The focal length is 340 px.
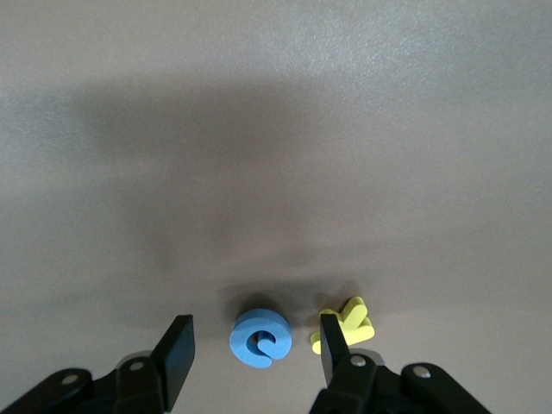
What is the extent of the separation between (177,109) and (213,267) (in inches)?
3.00

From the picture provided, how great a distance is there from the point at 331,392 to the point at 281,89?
111mm

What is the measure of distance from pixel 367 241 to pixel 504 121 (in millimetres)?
78

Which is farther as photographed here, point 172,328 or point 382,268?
point 382,268

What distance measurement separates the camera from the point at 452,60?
0.14m

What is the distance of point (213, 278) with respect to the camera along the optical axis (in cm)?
16.7

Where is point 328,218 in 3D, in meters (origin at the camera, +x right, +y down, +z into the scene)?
(0.024, 0.005, 0.157)

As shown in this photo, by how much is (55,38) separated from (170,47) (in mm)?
45

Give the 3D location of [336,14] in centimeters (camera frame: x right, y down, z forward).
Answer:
(2.3, -7.6, 12.9)

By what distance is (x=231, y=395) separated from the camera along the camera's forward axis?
0.631 feet

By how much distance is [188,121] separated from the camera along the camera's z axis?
0.14 metres

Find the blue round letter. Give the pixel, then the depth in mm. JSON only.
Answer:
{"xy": [260, 339], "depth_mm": 173}

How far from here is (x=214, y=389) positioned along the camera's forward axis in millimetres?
191

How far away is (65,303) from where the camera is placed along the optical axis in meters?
0.17

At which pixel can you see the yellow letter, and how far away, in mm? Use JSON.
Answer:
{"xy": [349, 321], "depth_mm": 167}

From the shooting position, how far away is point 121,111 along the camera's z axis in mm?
141

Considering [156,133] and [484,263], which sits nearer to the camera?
[156,133]

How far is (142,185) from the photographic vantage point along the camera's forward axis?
151 millimetres

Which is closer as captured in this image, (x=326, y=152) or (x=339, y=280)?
(x=326, y=152)
